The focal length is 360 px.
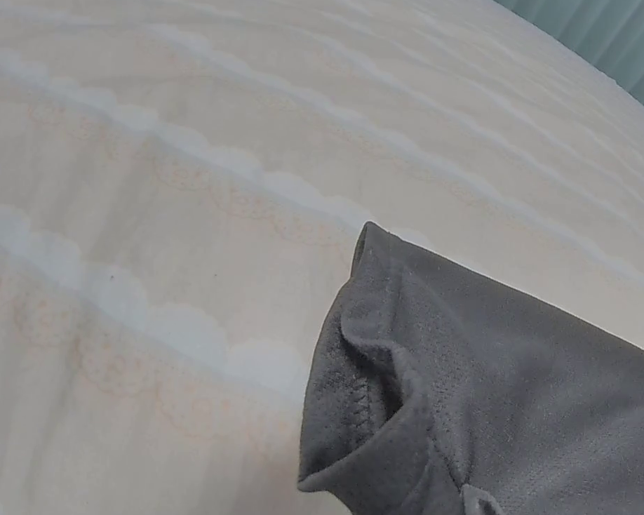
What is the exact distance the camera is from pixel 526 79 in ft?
1.295

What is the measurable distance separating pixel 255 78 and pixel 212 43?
0.051m

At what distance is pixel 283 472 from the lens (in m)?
0.095

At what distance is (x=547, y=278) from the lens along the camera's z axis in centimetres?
16.7

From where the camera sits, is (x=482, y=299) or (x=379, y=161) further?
(x=379, y=161)

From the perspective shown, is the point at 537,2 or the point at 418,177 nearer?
the point at 418,177

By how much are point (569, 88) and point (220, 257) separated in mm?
595

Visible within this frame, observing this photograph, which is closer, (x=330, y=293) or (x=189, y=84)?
(x=330, y=293)

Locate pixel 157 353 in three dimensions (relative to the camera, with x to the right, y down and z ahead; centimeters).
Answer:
(-5.2, 2.7, 11.1)

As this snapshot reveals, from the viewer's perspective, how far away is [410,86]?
266 mm

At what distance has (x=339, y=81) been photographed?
241mm

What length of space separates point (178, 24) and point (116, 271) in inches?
8.16

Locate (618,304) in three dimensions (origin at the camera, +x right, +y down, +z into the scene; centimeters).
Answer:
(17.5, 2.4, 16.9)

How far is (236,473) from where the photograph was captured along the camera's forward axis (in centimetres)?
9.3

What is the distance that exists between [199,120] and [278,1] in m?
0.220

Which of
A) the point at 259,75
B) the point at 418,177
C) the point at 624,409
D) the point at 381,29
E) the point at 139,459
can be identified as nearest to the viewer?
the point at 139,459

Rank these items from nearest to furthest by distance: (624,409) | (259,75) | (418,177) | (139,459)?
1. (139,459)
2. (624,409)
3. (418,177)
4. (259,75)

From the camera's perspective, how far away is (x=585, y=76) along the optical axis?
0.629m

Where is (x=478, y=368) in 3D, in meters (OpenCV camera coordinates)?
(0.052, 0.038, 0.114)

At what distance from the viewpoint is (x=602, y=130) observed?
0.388 meters

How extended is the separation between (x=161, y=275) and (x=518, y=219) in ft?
0.603

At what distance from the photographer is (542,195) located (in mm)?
220

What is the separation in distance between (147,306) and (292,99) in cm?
14.6
